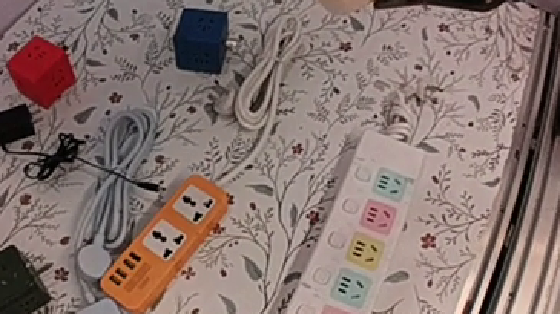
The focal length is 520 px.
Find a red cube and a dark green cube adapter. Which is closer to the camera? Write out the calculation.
Red cube: pixel (40, 69), depth ≈ 61.1 cm
Dark green cube adapter: pixel (13, 291), depth ≈ 44.9 cm
Comparison: 44.9 < 61.1
Closer: dark green cube adapter
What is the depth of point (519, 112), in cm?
63.3
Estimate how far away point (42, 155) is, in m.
0.602
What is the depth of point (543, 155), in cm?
59.2
